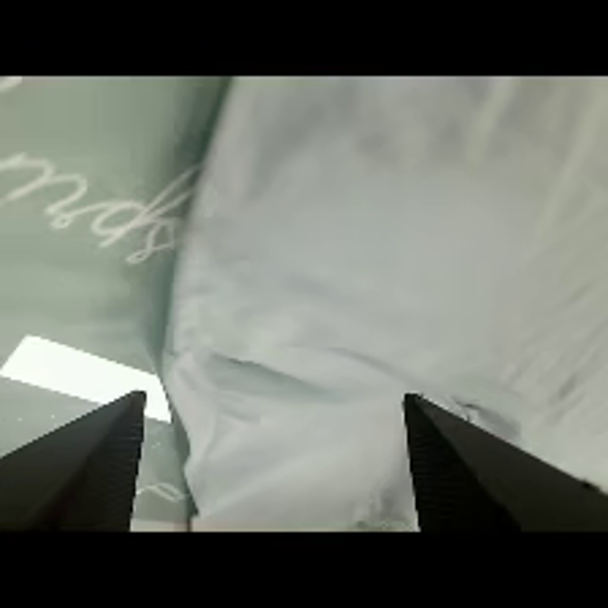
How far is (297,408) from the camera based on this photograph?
1.061ft

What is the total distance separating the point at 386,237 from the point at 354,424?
0.399 feet

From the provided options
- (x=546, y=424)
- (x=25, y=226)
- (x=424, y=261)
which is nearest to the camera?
(x=25, y=226)

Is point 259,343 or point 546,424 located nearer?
point 259,343

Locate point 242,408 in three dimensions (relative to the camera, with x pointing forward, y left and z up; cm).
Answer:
(30.7, 1.9, -4.4)

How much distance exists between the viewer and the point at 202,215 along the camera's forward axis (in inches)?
9.41

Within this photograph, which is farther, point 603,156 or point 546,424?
point 546,424

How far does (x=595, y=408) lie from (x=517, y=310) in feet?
0.648

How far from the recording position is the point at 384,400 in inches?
13.90

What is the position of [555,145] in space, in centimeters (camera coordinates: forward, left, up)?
(29.6, -12.3, 7.7)

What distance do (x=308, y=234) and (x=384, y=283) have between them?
0.180ft

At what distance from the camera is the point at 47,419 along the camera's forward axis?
0.288 m

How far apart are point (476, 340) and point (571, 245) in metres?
0.071

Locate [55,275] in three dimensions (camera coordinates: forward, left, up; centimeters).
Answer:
(23.6, 8.3, 1.4)

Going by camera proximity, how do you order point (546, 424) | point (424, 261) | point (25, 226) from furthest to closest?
point (546, 424)
point (424, 261)
point (25, 226)

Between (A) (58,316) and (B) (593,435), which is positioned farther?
(B) (593,435)

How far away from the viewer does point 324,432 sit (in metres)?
0.348

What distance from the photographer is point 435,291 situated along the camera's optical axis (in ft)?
1.032

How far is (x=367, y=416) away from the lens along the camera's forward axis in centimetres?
35.5

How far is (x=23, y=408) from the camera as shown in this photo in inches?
10.99

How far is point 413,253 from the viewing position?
0.955 feet

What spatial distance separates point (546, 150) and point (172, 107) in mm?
177

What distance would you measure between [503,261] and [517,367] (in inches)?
3.92
